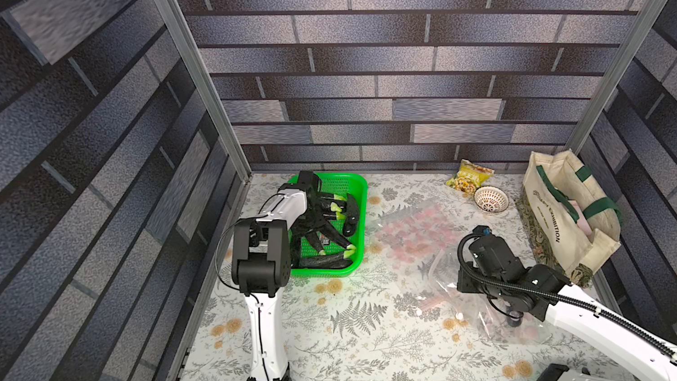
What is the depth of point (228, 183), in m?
1.177
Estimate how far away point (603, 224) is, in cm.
87.2
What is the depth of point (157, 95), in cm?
78.9
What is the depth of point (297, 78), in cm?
98.2
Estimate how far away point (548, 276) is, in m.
0.553
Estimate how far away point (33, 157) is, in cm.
50.4
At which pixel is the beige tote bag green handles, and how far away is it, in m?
(581, 223), 0.911 m
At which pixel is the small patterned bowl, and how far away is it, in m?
(490, 198), 1.133 m
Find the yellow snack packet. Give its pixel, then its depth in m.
(469, 176), 1.162 m
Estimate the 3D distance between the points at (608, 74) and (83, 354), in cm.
140.7
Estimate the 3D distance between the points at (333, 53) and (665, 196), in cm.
92.9
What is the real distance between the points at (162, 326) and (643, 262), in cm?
124.4
